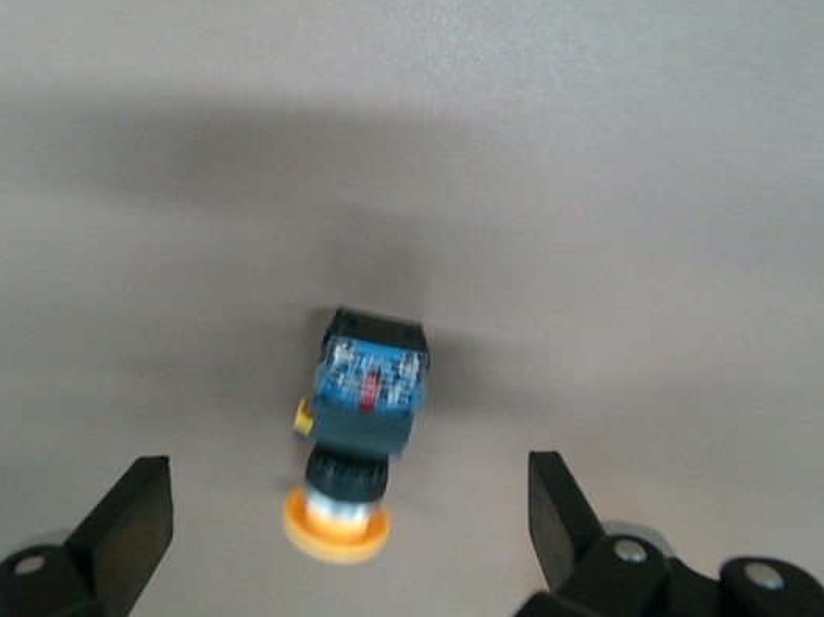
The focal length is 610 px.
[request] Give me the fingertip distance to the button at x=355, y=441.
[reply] About 2.6 cm.
